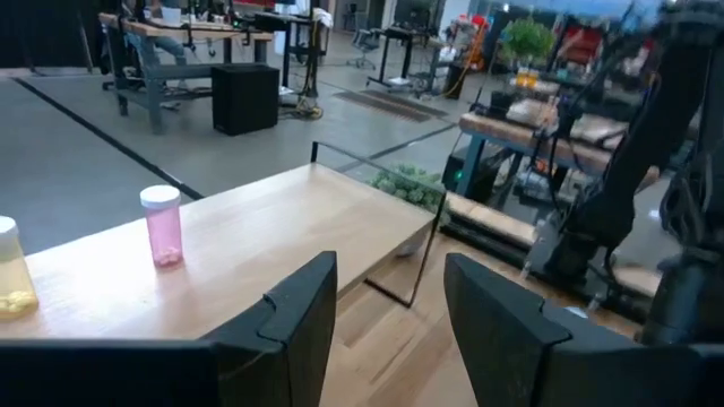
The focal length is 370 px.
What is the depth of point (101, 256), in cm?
29.2
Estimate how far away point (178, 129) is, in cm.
329.4
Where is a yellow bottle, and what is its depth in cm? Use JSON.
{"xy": [18, 300], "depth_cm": 23.1}
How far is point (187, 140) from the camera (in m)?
3.089
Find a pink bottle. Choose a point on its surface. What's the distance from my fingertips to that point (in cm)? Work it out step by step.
Where the fingertips would meet: at (398, 270), depth ≈ 11.0 cm
Pink bottle: at (160, 197), depth ≈ 26.8 cm
Forward = object depth − fingertip depth = 26.8 − 11.0 = 15.8 cm
Right of the fingertips ≈ -16.0 cm
Down from the fingertips ≈ -2.6 cm
Distance = √(forward² + right² + down²) = √(15.8² + (-16.0)² + (-2.6)²) = 22.6 cm
